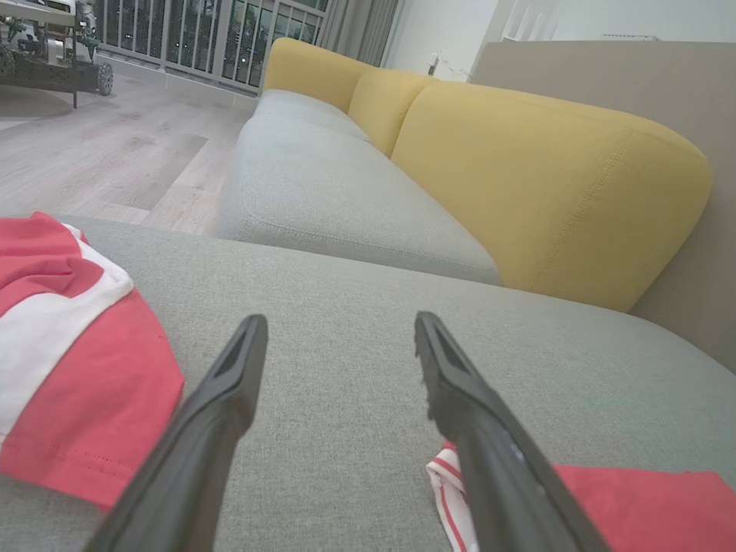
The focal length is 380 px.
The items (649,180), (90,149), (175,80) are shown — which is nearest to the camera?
(649,180)

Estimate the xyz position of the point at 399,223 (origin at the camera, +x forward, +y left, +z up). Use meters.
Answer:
(0.734, -0.059, 0.101)

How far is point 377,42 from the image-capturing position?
10.971 ft

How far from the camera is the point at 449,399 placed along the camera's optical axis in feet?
0.269

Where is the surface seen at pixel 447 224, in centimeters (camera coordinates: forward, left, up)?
(84.9, -17.4, 11.4)

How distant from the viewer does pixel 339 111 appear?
7.636 ft

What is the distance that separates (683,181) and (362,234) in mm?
597

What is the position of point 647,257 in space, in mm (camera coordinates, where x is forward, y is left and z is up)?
(788, -563, 36)

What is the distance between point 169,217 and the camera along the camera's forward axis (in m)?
1.218

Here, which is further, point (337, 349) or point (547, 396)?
point (547, 396)

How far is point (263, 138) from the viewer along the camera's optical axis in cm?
104.5

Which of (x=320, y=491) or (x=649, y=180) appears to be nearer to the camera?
(x=320, y=491)

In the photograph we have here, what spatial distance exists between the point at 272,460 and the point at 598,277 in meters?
0.793

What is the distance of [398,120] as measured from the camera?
1.700 metres

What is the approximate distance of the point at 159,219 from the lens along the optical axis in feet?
3.879

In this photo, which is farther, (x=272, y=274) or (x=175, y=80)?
(x=175, y=80)

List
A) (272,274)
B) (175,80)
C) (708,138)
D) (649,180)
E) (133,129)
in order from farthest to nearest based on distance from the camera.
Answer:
(175,80) > (133,129) > (708,138) > (649,180) > (272,274)

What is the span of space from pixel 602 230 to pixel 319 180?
0.556 meters

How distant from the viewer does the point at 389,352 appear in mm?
321

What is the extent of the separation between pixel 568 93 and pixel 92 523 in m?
1.479

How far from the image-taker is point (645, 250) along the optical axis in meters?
0.775

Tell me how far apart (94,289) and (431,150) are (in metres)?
1.243

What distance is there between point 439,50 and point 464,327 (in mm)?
2313
